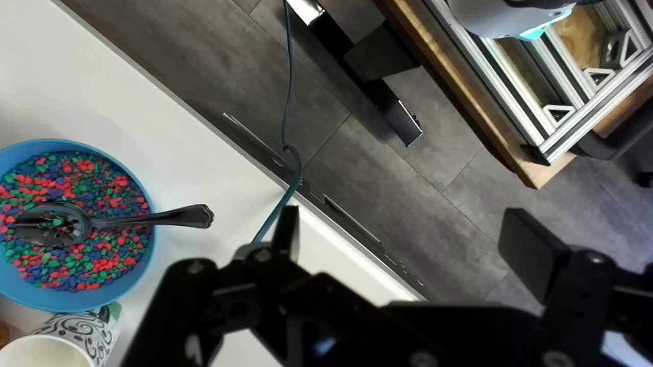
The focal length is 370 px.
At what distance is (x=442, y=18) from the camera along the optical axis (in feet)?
1.684

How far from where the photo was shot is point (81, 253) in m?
0.396

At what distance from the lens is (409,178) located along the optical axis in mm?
1388

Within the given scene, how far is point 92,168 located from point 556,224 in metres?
1.624

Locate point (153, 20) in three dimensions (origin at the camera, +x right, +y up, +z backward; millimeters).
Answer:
(-545, 511, -1163)

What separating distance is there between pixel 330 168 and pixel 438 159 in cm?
40.7

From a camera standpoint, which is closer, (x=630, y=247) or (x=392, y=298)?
(x=392, y=298)

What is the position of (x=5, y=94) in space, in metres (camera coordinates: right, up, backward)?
(-0.338, 0.094, -0.392)

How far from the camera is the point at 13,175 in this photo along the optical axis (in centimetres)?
36.5

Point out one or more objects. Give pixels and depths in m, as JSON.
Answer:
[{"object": "metal spoon", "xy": [153, 218], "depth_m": 0.370}]

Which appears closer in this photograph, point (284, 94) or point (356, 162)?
point (284, 94)

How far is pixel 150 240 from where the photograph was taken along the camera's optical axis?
39.0 cm

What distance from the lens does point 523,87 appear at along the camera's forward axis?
1.746 feet

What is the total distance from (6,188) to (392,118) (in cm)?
100.0

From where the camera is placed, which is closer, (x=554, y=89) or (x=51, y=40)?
(x=51, y=40)

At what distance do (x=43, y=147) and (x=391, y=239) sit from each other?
1208 mm

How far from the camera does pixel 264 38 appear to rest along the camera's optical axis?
3.977 feet

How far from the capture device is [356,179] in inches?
53.47
